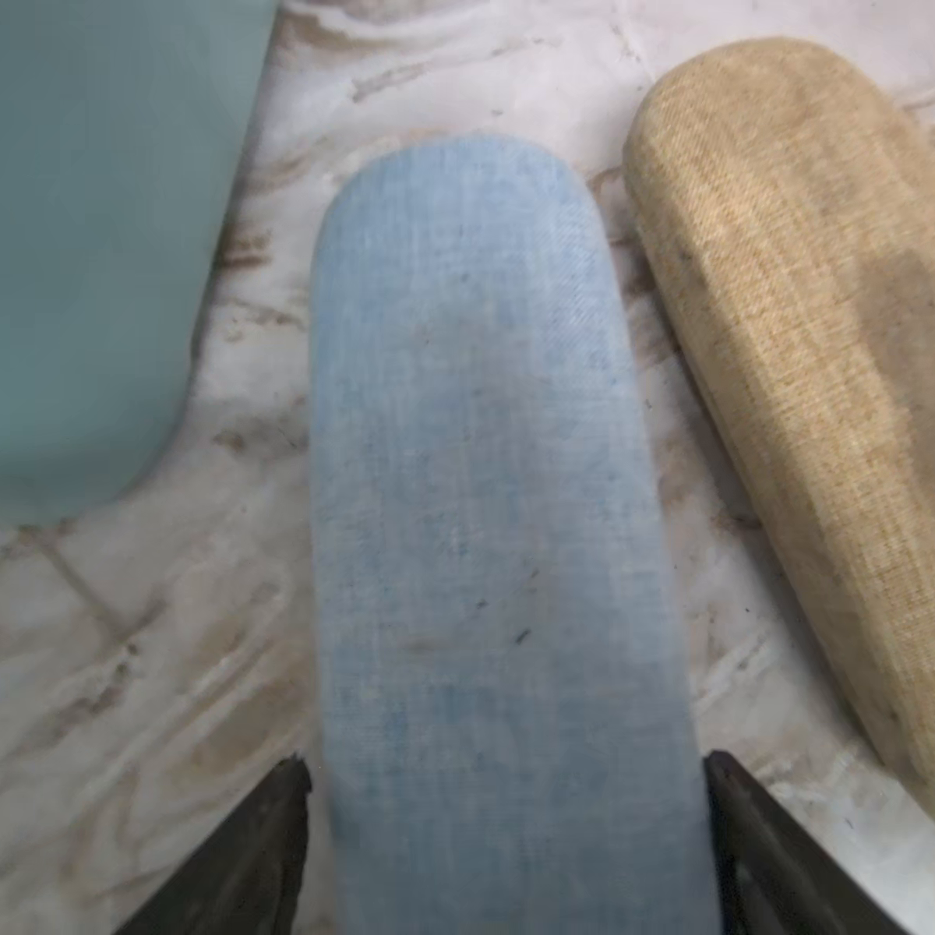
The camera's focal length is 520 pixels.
### Side offset from my fingertips to the teal storage box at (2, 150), in centimetres?
Something like 5.8 cm left.

### How far ahead along the tool axis is the teal storage box from the TCP, in centimetres?
Approximately 0.9 cm.

